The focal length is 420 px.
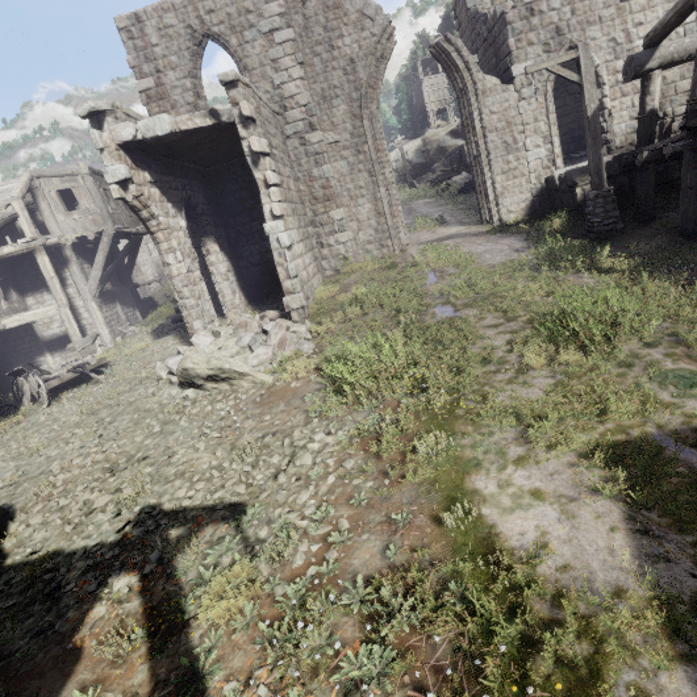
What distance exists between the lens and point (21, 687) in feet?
13.3

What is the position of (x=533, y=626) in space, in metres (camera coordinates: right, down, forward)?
(1.35, 2.02, 3.22)

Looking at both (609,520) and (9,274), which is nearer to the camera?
(609,520)

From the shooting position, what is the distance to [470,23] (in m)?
17.2

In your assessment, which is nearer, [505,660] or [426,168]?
[505,660]

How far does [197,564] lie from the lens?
479 cm

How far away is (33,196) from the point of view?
59.1 ft

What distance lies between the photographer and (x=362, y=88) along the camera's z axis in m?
14.5

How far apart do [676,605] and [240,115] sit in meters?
11.9

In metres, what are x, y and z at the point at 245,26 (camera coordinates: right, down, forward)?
(-3.59, -11.17, 13.93)

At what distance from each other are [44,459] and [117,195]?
6257 mm

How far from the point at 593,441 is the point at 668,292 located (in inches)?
180

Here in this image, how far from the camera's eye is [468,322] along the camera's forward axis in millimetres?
8101

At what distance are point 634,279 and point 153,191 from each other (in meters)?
11.6

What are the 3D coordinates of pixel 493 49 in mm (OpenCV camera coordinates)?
(5542, -11461, 15466)

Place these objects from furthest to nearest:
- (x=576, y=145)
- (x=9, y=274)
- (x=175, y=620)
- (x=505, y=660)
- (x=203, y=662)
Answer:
(x=576, y=145) > (x=9, y=274) > (x=175, y=620) > (x=203, y=662) > (x=505, y=660)

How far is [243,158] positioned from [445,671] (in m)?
16.0

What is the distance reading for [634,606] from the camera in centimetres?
309

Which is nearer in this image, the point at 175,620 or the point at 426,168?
the point at 175,620

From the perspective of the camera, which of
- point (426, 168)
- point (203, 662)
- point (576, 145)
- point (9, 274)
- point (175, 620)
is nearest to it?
point (203, 662)

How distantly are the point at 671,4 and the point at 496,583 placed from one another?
1926 cm

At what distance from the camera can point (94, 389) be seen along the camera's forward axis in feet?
41.5

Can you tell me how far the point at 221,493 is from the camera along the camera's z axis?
19.1 feet
